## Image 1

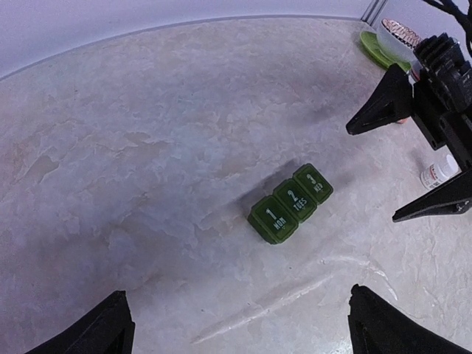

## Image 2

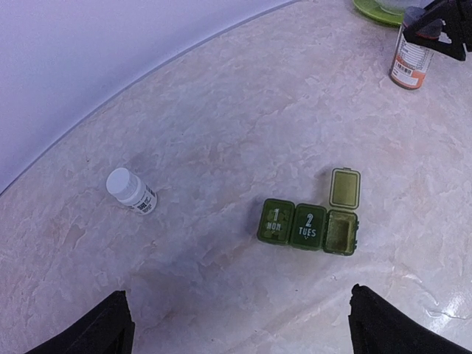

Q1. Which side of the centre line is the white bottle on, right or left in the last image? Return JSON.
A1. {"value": "left"}

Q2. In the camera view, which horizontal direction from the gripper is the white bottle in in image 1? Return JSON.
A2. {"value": "right"}

